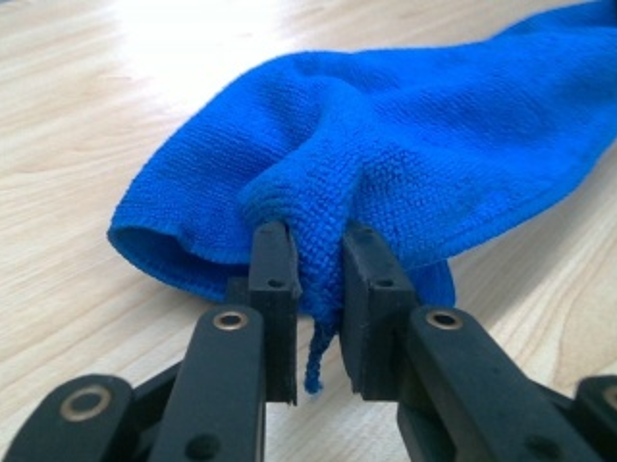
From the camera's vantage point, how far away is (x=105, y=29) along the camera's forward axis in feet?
1.020

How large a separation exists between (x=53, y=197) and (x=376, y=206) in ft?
0.549

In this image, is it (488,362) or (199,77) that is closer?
(488,362)

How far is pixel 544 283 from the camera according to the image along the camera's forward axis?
18.2 cm

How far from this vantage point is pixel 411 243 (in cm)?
12.1

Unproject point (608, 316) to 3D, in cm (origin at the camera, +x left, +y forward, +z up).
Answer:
(-11.6, 17.3, -3.3)

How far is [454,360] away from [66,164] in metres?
0.221

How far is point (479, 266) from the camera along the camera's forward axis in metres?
0.185

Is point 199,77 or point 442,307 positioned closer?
point 442,307

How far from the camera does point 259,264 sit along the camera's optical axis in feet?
0.277

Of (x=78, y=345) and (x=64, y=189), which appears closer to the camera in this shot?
(x=78, y=345)

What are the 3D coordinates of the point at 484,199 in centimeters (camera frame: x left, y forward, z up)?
(-5.3, 13.1, 1.0)

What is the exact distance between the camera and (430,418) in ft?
0.233

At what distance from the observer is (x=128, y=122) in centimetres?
23.9

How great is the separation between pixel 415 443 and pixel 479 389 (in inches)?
0.79

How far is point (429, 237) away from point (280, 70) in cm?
9.2

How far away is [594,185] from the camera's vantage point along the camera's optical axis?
0.221 meters
